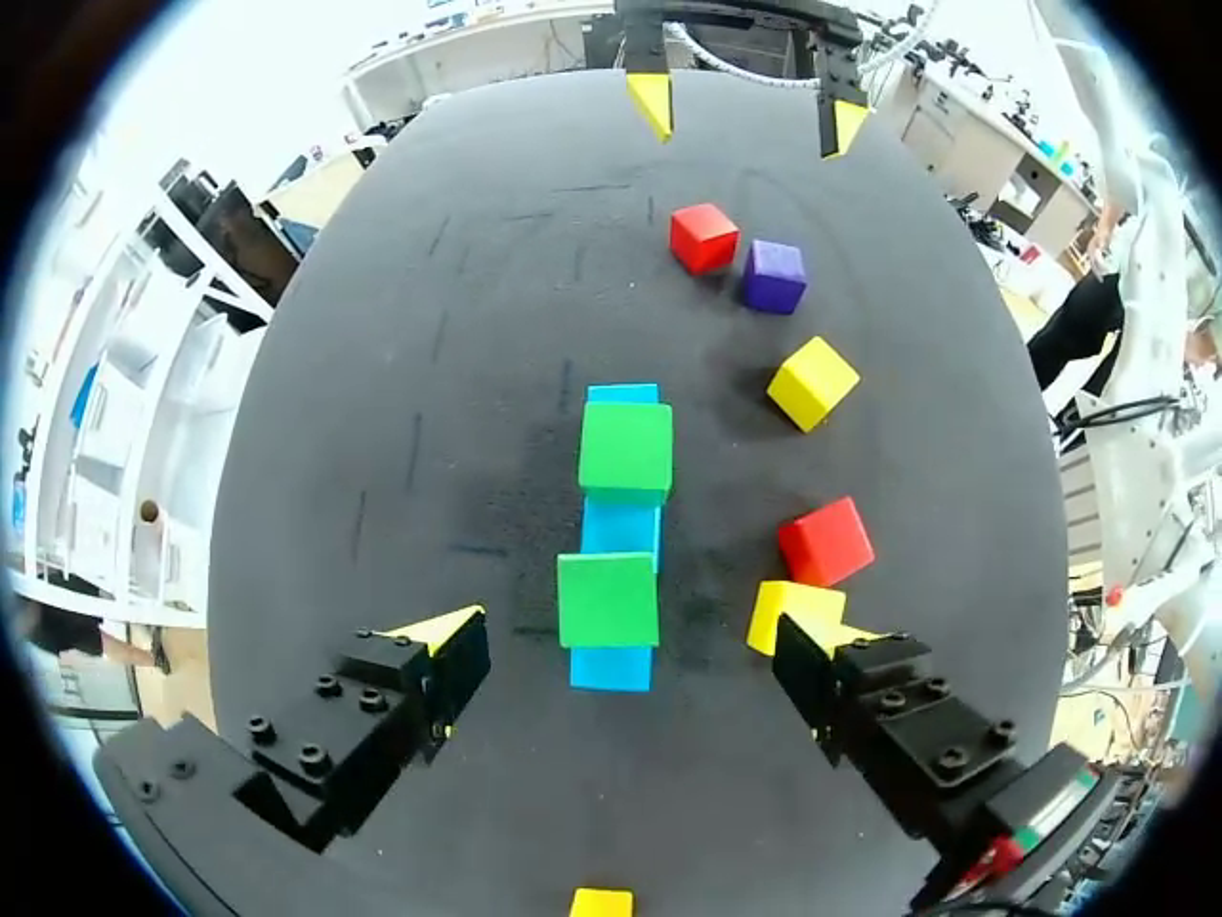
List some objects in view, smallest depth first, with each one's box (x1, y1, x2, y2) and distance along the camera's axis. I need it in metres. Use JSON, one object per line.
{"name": "green block", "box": [558, 552, 659, 648], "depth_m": 0.119}
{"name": "green block", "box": [579, 403, 674, 506], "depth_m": 0.131}
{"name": "blue block", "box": [571, 646, 653, 692], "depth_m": 0.139}
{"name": "yellow cube", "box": [747, 581, 846, 657], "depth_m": 0.142}
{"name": "red cube", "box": [779, 497, 874, 586], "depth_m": 0.149}
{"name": "blue block", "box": [580, 499, 663, 573], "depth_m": 0.155}
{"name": "yellow cube", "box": [768, 336, 859, 432], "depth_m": 0.170}
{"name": "blue block", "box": [586, 384, 661, 403], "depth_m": 0.171}
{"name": "purple cube", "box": [745, 241, 806, 315], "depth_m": 0.189}
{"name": "red cube", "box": [670, 203, 739, 275], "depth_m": 0.199}

